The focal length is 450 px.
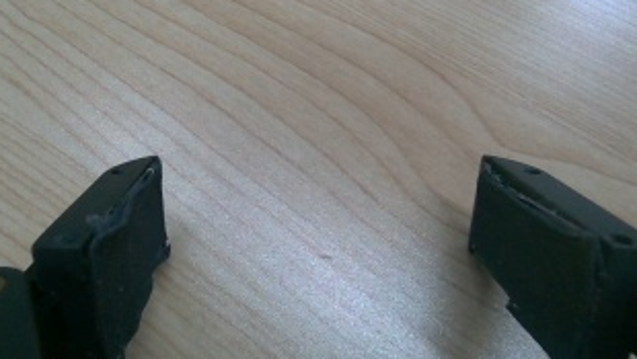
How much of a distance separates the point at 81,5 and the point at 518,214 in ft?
0.458

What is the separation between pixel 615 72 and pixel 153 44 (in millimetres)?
139

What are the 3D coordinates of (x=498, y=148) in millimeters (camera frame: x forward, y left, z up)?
(124, -48, 8)

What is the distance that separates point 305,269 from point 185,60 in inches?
2.81

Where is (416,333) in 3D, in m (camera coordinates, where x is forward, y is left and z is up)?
(0.101, -0.021, -0.033)

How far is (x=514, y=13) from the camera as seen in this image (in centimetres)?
14.7

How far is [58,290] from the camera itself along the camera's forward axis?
0.197 feet

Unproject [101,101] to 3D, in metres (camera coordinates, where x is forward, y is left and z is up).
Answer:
(0.121, 0.061, 0.022)

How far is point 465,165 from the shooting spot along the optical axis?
0.396ft

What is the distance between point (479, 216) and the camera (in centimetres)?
9.2

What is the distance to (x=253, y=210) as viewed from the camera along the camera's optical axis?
110mm

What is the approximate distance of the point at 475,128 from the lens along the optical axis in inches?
4.97

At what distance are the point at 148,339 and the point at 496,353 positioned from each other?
0.244 feet

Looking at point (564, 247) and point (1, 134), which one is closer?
point (564, 247)

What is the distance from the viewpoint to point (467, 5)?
0.483 ft

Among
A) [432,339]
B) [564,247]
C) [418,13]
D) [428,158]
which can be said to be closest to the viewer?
[564,247]

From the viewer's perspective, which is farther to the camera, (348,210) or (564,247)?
(348,210)

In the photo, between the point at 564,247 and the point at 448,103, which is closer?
the point at 564,247

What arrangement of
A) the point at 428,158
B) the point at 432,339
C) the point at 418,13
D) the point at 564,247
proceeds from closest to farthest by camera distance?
the point at 564,247, the point at 432,339, the point at 428,158, the point at 418,13

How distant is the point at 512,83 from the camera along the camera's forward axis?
0.134m

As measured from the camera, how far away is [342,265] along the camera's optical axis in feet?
0.347

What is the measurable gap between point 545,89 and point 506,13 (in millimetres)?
31

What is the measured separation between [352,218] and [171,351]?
0.167 ft
